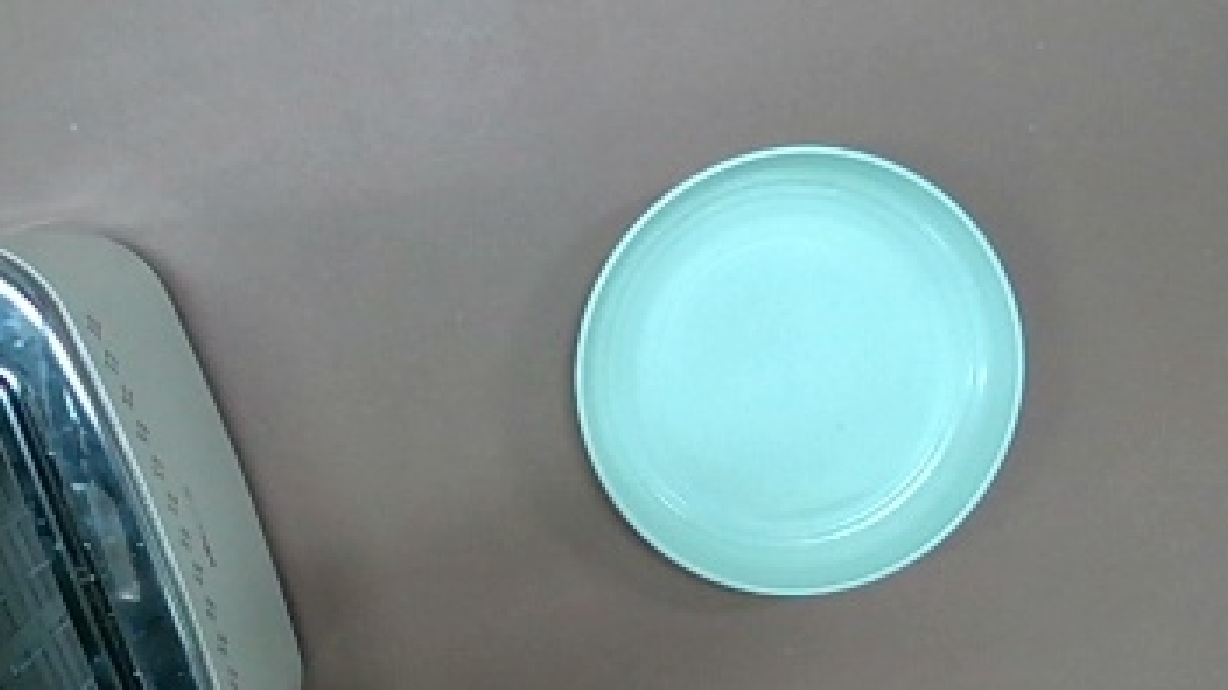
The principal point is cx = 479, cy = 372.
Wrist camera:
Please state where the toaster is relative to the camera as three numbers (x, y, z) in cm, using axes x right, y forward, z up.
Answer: (-15.0, 42.8, -0.9)
